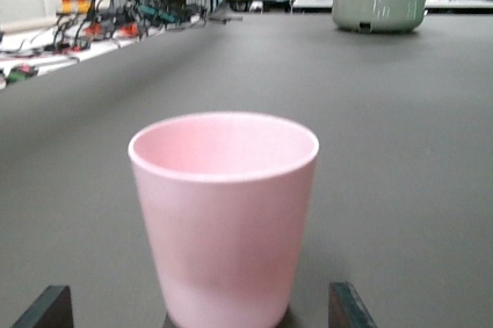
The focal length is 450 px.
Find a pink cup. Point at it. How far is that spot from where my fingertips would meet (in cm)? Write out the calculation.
Where the fingertips would meet: at (204, 316), depth ≈ 16.4 cm
Pink cup: at (224, 179), depth ≈ 15.2 cm
Ahead = object depth - fingertip depth = 15.2 - 16.4 = -1.2 cm
Right of the fingertips ≈ 0.8 cm
Down from the fingertips ≈ -5.1 cm
Distance = √(ahead² + right² + down²) = √((-1.2)² + 0.8² + (-5.1)²) = 5.3 cm
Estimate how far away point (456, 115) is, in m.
0.491
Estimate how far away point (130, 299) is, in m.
0.216
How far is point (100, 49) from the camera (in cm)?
104.3
